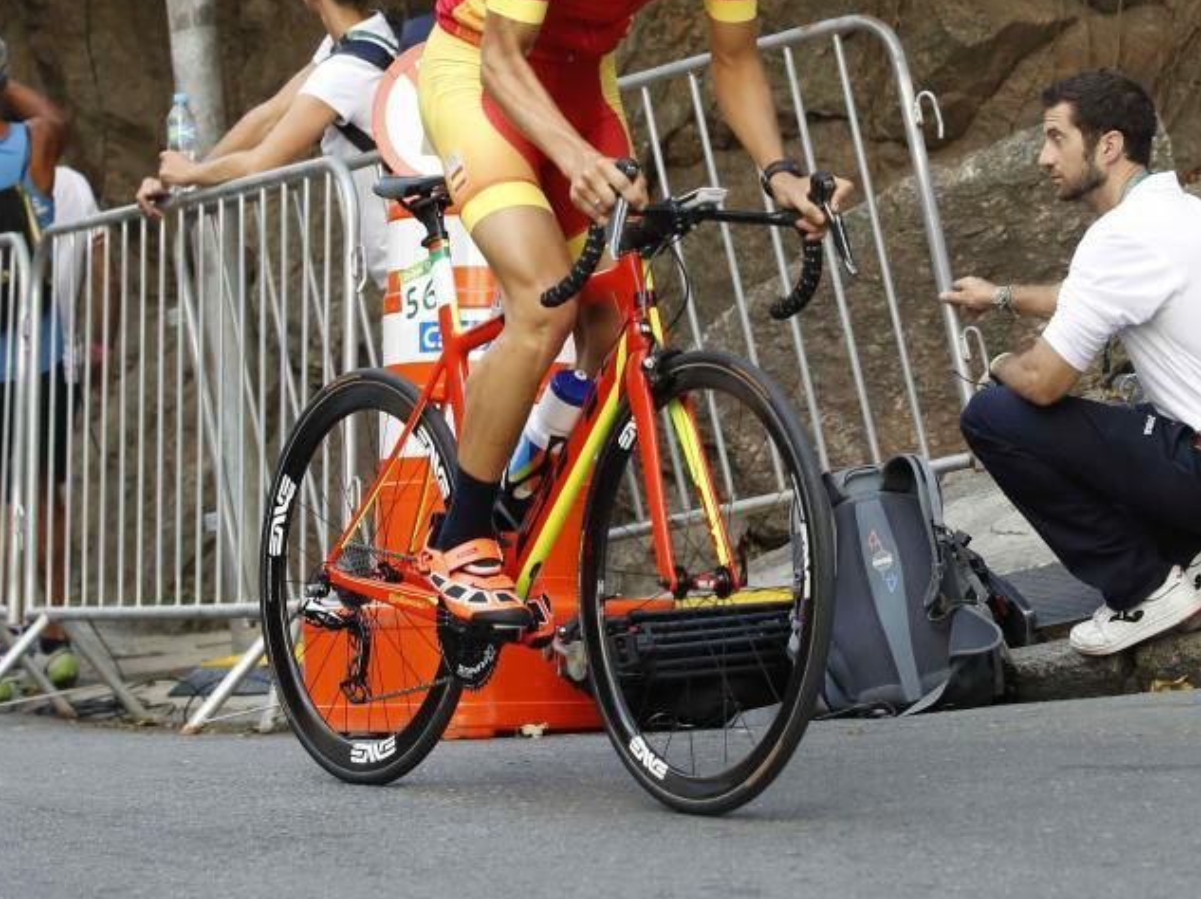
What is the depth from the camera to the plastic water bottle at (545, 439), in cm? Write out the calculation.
Edges: (582, 371), (507, 494)
True size across the view ≈ 28.3 cm
Size in the image = sqrt((582 - 507)^2 + (494 - 371)^2) = 144 px
Focal length ≈ 2420 px
Distance from the camera = focal length * true size / size in the image = 2420 * 28.3 / 144 = 475.6 cm
